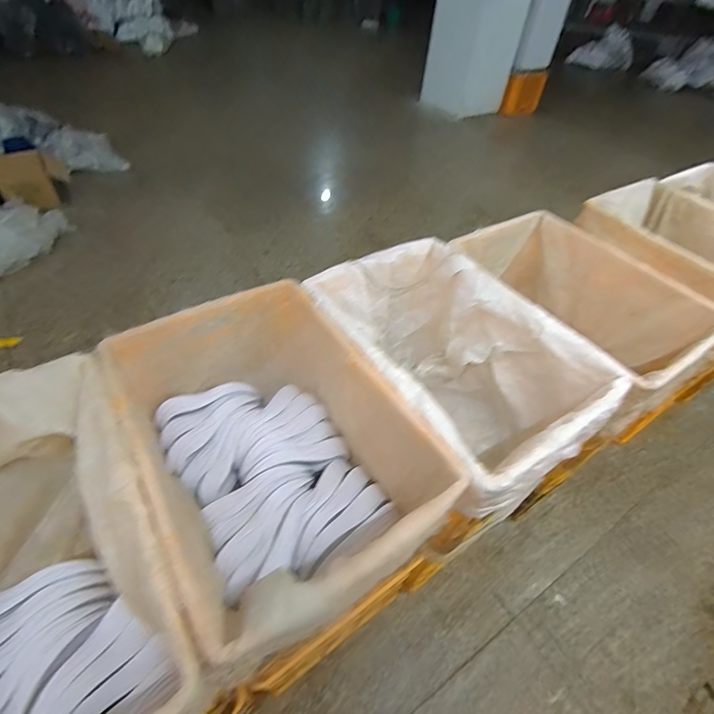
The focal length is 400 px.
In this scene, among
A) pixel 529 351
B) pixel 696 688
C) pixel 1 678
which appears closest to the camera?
pixel 1 678

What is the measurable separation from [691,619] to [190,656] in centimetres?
158.1

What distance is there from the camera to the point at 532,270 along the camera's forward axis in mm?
1447

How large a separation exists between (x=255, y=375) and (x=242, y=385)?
46 millimetres

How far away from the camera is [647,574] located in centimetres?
135.5

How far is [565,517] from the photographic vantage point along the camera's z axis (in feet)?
4.871

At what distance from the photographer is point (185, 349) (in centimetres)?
97.1

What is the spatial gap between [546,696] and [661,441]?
1150 millimetres

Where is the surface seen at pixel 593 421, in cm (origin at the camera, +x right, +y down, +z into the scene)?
(47.2, 12.9, 79.2)

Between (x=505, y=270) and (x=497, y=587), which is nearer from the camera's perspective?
(x=497, y=587)

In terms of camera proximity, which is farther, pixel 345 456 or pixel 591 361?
pixel 345 456

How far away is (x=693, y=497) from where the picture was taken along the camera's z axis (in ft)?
5.093

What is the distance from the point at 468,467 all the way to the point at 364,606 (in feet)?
1.541

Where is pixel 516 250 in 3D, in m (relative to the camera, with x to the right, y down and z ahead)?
(0.567, -0.379, 1.405)

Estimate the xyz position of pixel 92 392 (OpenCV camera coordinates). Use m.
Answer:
(-0.509, 0.069, 0.762)

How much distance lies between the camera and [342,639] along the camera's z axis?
1.180 m

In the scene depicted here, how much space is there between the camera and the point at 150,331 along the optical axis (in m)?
0.880

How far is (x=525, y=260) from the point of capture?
1443 mm

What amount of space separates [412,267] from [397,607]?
1.055 m

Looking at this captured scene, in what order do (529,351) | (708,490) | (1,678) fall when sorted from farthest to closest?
(708,490), (529,351), (1,678)

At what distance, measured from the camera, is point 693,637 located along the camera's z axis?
1.244 m

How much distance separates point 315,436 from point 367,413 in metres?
0.231

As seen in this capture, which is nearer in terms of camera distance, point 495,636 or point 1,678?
point 1,678
